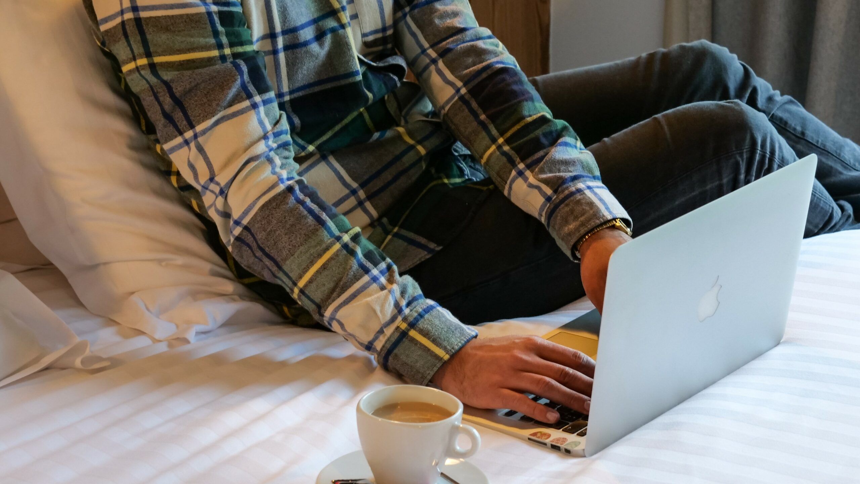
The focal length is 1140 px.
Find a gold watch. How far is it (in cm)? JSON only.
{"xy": [600, 227], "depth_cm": 141.1}
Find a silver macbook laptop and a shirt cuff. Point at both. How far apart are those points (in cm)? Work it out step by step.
Silver macbook laptop: at (680, 313), depth ≈ 112.8 cm
Shirt cuff: at (423, 342), depth ≈ 126.8 cm
Gap in the image plane ≈ 25.8 cm
Depth gap = 126.8 − 112.8 = 14.0 cm
Total distance = √(gap in the image plane² + depth gap²) = √(25.8² + 14.0²) = 29.4 cm
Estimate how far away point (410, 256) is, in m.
1.50
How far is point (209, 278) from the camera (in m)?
1.46
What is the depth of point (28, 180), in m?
1.42
